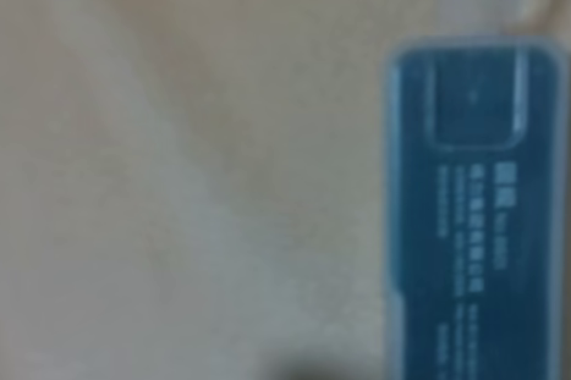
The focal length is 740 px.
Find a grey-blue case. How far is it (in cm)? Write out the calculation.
Position in the image: (479, 106)
Edge pixels: (389, 290), (560, 291)
Size in pixels = sqrt((560 - 389)^2 + (291 - 290)^2) = 171 px
True size: about 3.3 cm
Depth = focal length * true size / size in pixels = 740 * 3.3 / 171 = 14.3 cm
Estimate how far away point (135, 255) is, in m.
0.158
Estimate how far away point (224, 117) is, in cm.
15.4
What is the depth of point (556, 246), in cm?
14.1
